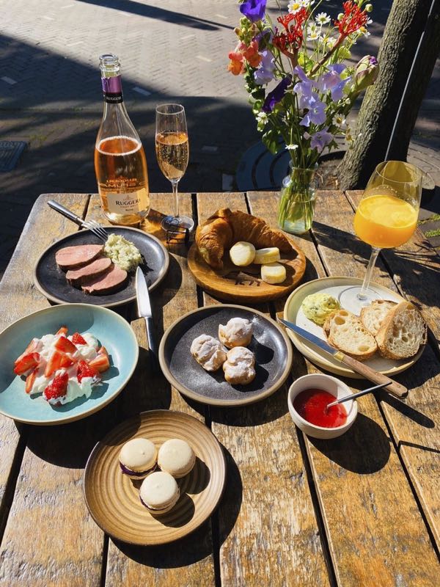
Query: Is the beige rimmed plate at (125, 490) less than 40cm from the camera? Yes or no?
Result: no
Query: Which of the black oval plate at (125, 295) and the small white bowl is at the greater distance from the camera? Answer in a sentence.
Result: That would be the black oval plate.
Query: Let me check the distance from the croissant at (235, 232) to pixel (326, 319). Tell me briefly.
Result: Somewhere around 24.6cm.
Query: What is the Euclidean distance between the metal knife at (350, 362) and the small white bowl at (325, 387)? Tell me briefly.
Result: Approximately 6.1cm.
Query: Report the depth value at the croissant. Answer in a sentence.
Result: The croissant sits about 114.6cm away.
